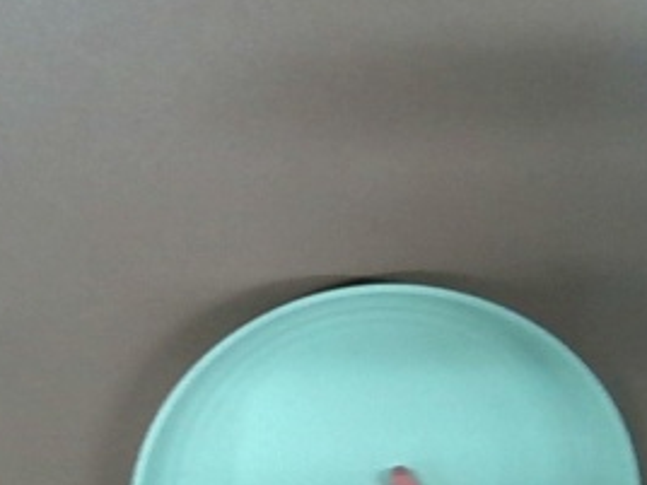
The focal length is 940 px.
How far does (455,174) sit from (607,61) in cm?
7.0

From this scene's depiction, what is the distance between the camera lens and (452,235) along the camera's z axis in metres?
0.37

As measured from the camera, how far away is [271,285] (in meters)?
0.37

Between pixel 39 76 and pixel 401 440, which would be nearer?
pixel 39 76

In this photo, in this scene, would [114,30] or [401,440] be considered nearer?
[114,30]

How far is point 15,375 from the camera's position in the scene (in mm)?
373

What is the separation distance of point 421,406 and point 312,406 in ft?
0.14

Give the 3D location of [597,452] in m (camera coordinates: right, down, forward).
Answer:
(0.108, 0.083, 0.373)

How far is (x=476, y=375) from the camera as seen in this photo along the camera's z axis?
0.38 m

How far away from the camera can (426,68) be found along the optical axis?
1.162 feet

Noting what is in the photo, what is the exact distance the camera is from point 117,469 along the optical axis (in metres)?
0.38

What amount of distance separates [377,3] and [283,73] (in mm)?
43

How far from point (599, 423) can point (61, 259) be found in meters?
0.22

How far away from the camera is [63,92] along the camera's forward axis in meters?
0.35

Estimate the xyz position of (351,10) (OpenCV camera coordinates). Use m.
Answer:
(0.010, -0.085, 0.349)

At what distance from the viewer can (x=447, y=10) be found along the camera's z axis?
350mm

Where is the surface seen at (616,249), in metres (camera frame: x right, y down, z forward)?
(0.115, 0.003, 0.372)

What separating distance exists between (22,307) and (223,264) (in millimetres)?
82

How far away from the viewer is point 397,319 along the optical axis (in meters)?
0.37

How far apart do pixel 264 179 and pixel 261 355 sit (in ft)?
0.23
